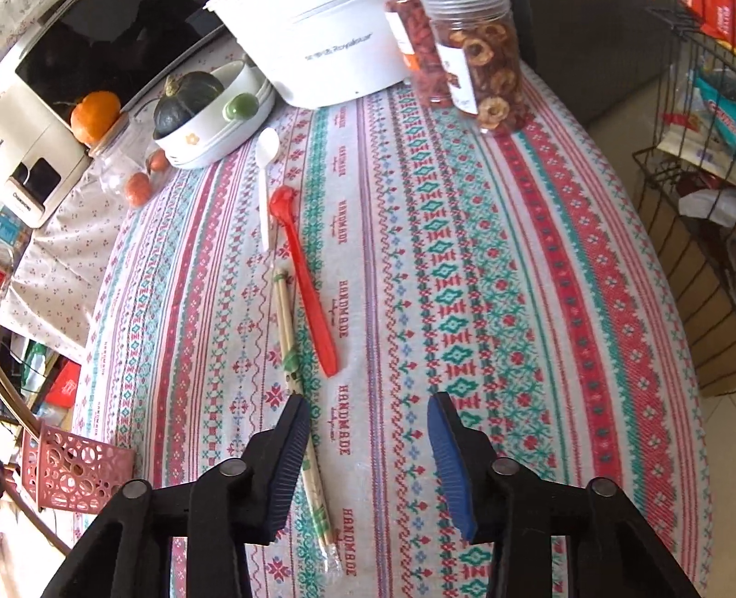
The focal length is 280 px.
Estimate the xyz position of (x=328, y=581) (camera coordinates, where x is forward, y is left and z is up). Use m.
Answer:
(0.145, 0.023, -0.154)

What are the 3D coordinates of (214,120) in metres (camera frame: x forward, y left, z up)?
(0.310, 0.174, 0.212)

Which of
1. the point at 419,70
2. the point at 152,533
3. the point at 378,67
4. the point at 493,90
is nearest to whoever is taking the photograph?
the point at 152,533

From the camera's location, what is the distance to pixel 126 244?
15.29 inches

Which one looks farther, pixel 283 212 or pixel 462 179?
pixel 283 212

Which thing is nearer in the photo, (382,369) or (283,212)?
(382,369)

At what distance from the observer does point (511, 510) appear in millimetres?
60

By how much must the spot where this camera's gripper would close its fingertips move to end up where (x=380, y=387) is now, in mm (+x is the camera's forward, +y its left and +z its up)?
(59, -5, -7)

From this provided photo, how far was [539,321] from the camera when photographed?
0.167 metres

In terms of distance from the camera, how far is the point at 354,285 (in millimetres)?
223

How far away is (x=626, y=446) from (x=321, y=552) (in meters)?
0.171

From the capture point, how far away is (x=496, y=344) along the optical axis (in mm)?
173

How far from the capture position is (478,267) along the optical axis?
0.638 feet

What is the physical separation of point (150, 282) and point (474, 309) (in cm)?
33.3

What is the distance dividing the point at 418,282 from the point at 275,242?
12.9 centimetres

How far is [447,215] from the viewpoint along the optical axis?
0.717 ft

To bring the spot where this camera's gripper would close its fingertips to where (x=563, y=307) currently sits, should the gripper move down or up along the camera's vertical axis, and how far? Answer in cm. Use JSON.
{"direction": "up", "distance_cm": 3.8}

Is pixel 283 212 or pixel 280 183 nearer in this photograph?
pixel 283 212

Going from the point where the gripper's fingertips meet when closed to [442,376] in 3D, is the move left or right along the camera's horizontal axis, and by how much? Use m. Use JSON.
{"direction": "right", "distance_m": 0.038}

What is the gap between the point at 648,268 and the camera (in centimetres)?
15.0

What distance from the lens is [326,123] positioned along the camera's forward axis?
0.315m

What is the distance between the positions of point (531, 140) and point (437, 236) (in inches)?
4.65

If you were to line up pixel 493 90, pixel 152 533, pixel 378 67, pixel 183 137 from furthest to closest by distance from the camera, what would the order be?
1. pixel 183 137
2. pixel 378 67
3. pixel 493 90
4. pixel 152 533

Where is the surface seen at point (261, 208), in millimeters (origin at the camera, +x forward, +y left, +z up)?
(283, 96, 90)

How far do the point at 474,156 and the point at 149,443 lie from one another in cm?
35.9

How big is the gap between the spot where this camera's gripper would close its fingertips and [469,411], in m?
0.063
